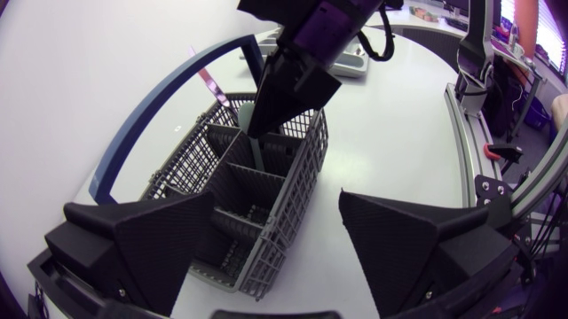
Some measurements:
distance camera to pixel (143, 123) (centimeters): 10.4
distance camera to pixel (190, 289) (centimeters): 20.9
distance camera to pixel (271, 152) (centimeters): 23.6
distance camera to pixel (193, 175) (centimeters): 25.9
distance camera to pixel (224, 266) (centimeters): 21.7
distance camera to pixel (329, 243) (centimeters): 22.9
